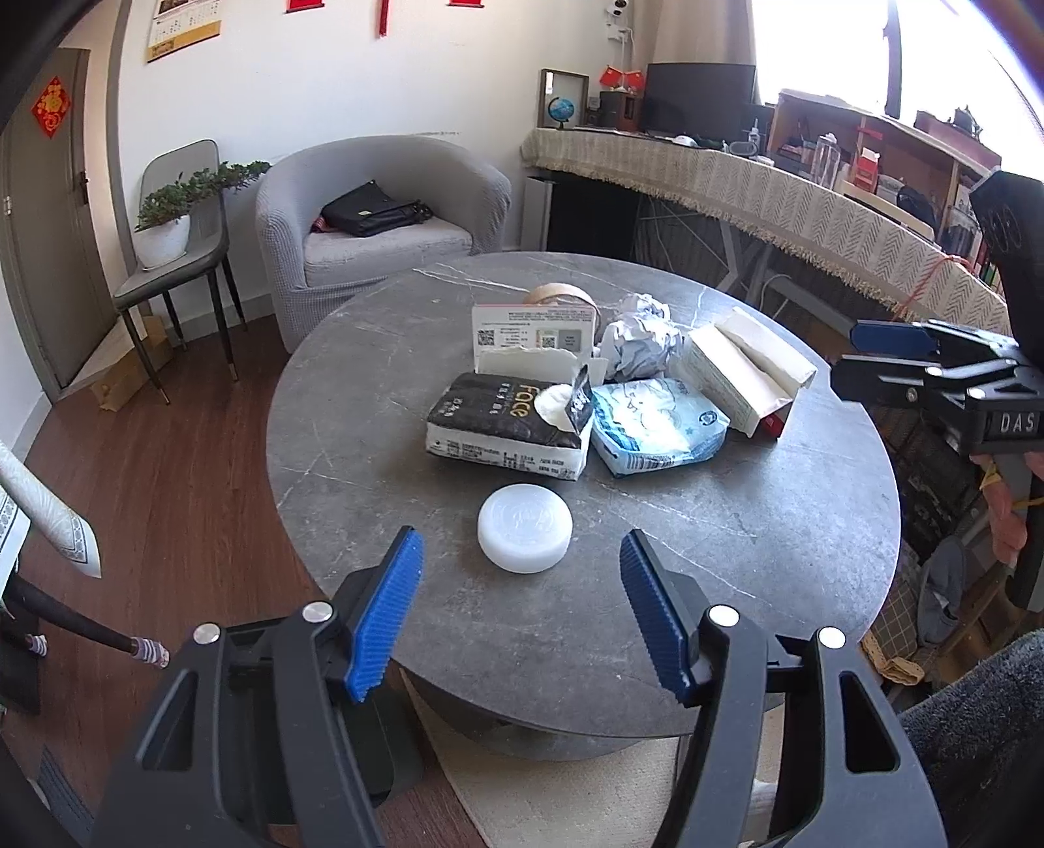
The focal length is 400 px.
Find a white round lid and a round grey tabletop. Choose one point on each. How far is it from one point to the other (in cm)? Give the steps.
White round lid: pixel (526, 529), depth ≈ 15.9 cm
Round grey tabletop: pixel (751, 522), depth ≈ 17.8 cm
Gap across the image ≈ 11.7 cm
Depth gap = 17.8 - 15.9 = 1.9 cm
Straight-line distance = sqrt(gap across the image^2 + depth gap^2) = sqrt(11.7^2 + 1.9^2) = 11.9 cm
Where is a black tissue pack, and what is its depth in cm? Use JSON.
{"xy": [506, 421], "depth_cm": 17.9}
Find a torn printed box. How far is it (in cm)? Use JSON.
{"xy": [532, 340], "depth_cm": 24.3}
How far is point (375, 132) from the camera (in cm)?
114.6
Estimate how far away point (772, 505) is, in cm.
18.6
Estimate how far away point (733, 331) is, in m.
0.23
